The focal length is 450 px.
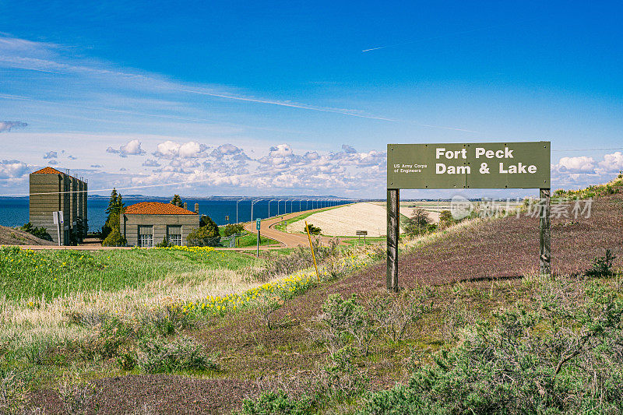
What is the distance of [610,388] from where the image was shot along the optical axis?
336 centimetres

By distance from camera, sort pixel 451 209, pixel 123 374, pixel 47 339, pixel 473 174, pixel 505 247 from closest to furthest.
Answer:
pixel 123 374, pixel 47 339, pixel 473 174, pixel 505 247, pixel 451 209

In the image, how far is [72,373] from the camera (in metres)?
5.98

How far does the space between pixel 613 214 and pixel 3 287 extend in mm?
21076

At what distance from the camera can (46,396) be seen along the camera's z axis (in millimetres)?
4672

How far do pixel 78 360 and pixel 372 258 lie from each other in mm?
10656

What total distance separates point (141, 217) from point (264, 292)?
151ft

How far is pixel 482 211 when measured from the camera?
87.5ft

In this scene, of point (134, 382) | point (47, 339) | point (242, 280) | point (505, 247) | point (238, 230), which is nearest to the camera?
point (134, 382)

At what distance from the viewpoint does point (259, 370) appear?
5.95 m

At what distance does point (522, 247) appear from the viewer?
12.8 meters

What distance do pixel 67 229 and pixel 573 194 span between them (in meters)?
55.3

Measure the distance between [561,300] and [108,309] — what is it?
9568 millimetres

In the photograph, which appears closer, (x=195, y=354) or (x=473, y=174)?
(x=195, y=354)

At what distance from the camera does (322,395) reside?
15.4ft

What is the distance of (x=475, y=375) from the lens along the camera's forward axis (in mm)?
3684

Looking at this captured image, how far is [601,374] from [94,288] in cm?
1580

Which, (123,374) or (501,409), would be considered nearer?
(501,409)

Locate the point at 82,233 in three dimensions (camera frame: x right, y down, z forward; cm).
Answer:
(-3304, 383, 6450)

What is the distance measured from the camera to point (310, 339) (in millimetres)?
7020

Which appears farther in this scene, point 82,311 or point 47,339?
point 82,311

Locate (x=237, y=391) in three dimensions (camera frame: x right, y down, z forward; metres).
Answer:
(-0.78, 1.94, 4.71)

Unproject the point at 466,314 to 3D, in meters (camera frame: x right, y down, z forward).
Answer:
(2.36, 1.62, 6.79)
